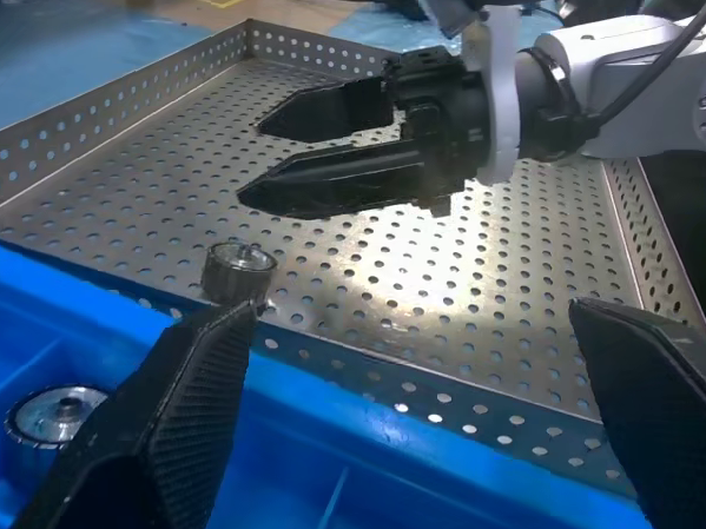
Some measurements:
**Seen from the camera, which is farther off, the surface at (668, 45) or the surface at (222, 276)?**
the surface at (222, 276)

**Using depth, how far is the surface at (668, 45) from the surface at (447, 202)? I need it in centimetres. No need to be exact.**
~11 cm

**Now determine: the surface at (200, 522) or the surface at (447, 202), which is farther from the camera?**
the surface at (447, 202)

